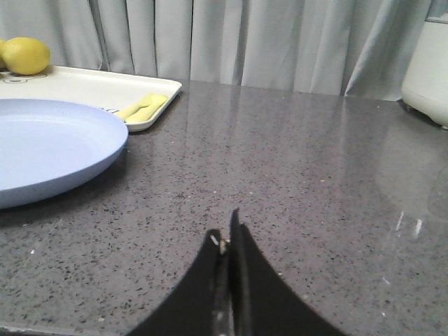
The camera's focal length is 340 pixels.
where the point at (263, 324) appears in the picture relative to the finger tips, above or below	Below.
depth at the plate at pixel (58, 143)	0.373m.
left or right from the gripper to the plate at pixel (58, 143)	Left.
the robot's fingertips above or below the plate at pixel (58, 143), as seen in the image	Below.
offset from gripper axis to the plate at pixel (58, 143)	0.181m left, 0.044m down.
